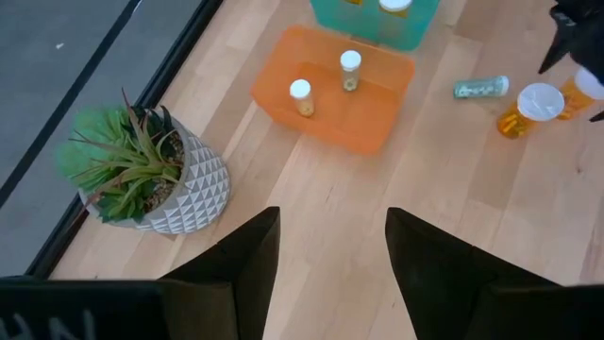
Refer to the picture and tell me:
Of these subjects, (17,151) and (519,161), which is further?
(17,151)

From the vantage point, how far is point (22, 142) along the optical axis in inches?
61.69

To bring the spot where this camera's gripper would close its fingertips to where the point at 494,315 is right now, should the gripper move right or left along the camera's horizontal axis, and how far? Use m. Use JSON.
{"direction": "right", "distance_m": 0.022}

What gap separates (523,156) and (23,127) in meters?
2.15

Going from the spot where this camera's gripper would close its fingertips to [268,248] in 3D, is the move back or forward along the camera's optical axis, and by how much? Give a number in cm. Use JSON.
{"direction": "back", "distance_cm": 2.1}

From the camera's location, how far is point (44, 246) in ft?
1.43

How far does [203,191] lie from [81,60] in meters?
1.84

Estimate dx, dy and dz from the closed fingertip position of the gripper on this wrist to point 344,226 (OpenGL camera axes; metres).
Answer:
(0.043, -0.051, -0.291)

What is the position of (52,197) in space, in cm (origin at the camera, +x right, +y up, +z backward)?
(-121.0, -12.0, -145.0)

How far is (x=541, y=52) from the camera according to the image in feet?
1.42

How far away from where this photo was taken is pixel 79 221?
1.482 feet

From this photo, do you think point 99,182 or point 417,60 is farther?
point 417,60

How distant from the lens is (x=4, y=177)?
1.52m

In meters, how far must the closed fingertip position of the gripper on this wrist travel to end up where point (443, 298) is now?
0.05

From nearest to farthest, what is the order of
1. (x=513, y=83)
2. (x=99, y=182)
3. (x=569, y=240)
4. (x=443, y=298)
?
(x=443, y=298) → (x=99, y=182) → (x=569, y=240) → (x=513, y=83)

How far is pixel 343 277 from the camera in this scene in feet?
1.25

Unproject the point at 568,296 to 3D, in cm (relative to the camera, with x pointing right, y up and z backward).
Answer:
(3.3, -1.5, -3.8)

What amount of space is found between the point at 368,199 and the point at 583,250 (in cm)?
25.5

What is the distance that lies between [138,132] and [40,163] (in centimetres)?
170.1

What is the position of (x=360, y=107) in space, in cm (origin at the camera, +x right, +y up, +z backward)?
(8.2, 9.5, -44.5)

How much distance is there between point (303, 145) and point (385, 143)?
0.378 feet

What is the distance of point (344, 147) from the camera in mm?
430

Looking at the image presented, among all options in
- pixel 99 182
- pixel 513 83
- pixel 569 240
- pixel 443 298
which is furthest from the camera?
pixel 513 83

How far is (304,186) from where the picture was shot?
0.42 m

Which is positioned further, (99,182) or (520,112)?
(520,112)

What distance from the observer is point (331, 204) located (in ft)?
1.35

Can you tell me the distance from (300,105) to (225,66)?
17.0cm
